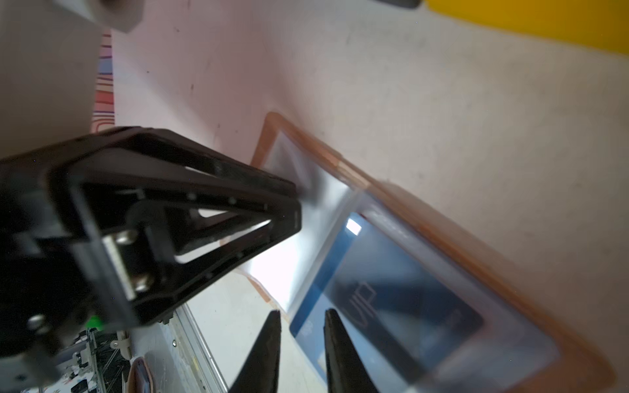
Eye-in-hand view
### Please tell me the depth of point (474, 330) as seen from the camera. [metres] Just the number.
0.072

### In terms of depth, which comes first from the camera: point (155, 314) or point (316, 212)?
point (155, 314)

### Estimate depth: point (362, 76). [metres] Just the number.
0.091

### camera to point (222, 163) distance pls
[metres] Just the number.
0.109

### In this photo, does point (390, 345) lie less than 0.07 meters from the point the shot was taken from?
No

